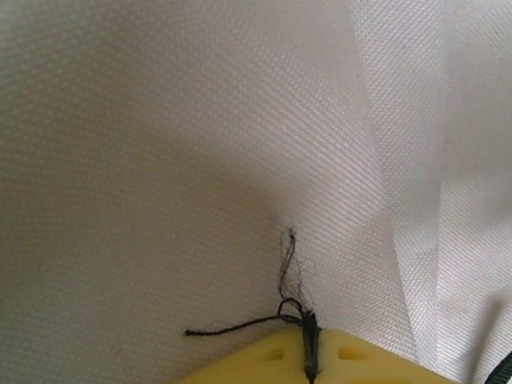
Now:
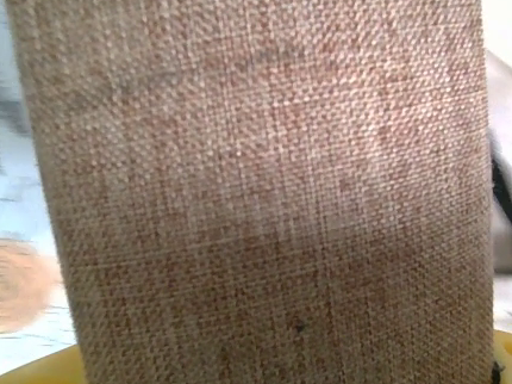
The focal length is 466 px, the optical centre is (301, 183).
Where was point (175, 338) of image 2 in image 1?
moved
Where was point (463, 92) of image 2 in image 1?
moved
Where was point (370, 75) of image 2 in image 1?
out of view
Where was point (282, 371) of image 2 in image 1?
moved
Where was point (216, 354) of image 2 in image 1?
moved
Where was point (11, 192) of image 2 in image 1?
out of view
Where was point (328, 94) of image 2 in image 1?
out of view
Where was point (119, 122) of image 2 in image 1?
out of view
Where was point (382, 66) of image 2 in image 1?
out of view
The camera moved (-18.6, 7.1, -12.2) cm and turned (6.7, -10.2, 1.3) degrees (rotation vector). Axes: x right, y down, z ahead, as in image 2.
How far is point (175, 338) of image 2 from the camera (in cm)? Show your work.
Match in image 1: it moved, so can't triangulate
Depth ≈ 5.2 cm
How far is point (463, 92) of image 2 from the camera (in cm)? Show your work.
Match in image 1: it moved, so can't triangulate
Depth ≈ 5.7 cm
